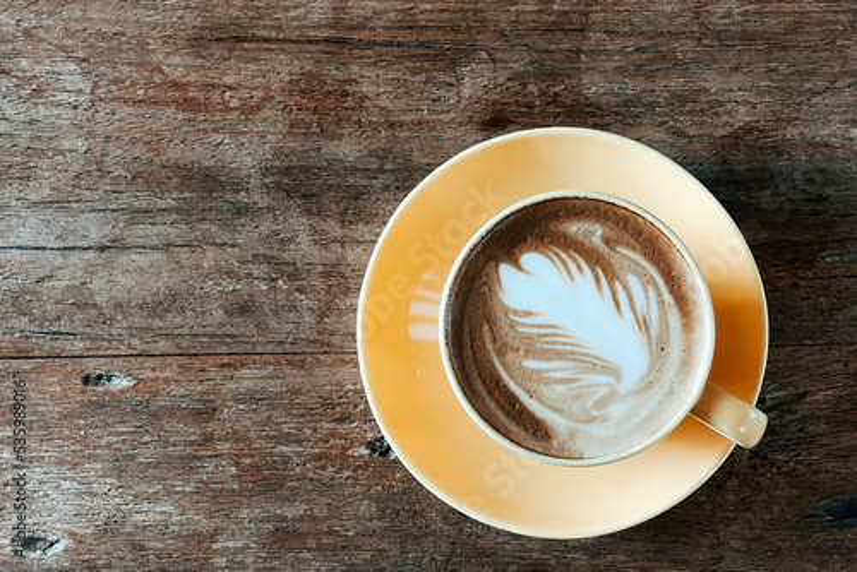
Q1. How far is the cup handle at (731,417) from the coffee cup at (583,331)? In mm, please. No need to be exact.
A1. 58

Q2. How far is the saucer at (419,351) from the yellow ceramic cup at (700,389)? In mm, please. No need to be exact.
A2. 103

Q3. How far is the spot at (233,468) from the spot at (281,233)? In mm, please. No need to be exact.
A3. 97

Q4. How far is the spot at (712,254) from the spot at (607,307)? In mm, please. No need to be exact.
A4. 45

Q5. What distance separates the coffee cup at (583,331) from the camera? In mm, please. No need to be exact.
A5. 388

Q6. farther from camera: the cup handle than the spot at (281,233)? (yes/no)
A6. No

Q7. Depth reading at the yellow ceramic cup at (700,389)? In mm, please. No need to be exact.
A7. 376

Q8. Give me the depth of the saucer at (419,351). In mm, please. No need to be exact.
A8. 408

